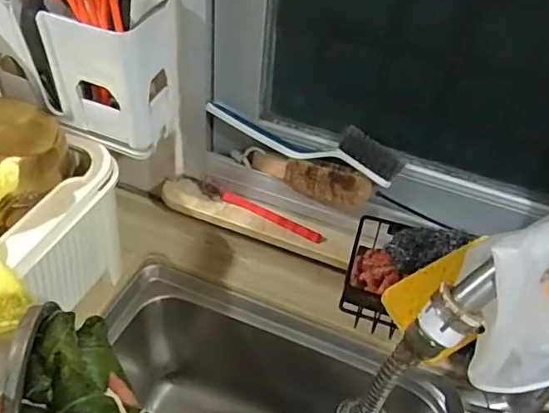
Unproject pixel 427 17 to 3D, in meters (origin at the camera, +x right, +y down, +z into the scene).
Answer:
(0.160, -0.198, 0.554)

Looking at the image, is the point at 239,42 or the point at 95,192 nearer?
the point at 95,192

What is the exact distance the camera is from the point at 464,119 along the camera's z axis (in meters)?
0.593

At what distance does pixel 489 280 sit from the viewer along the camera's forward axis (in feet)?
1.019

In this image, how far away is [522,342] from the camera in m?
0.343

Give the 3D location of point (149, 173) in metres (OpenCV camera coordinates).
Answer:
(-0.178, -0.047, 0.743)

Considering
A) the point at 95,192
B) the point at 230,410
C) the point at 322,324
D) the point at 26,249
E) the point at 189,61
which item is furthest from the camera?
the point at 230,410

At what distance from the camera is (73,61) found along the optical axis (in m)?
0.523

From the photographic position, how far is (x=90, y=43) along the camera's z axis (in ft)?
1.632

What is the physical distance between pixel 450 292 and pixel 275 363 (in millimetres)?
556

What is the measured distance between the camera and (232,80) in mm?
667

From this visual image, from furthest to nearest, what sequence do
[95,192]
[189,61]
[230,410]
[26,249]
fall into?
[230,410]
[189,61]
[95,192]
[26,249]

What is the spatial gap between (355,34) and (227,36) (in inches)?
6.04

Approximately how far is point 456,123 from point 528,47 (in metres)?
0.107

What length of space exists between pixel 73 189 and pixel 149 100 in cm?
12.4

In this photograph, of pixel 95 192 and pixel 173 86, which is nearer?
pixel 95 192

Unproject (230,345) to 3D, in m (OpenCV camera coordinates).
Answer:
(-0.071, 0.222, 0.840)

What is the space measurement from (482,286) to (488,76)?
32.5cm

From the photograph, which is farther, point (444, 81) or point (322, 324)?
point (322, 324)

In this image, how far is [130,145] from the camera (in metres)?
0.594

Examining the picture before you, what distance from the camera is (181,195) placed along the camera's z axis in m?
0.694

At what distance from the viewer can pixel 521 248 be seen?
305 millimetres

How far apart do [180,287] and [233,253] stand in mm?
90
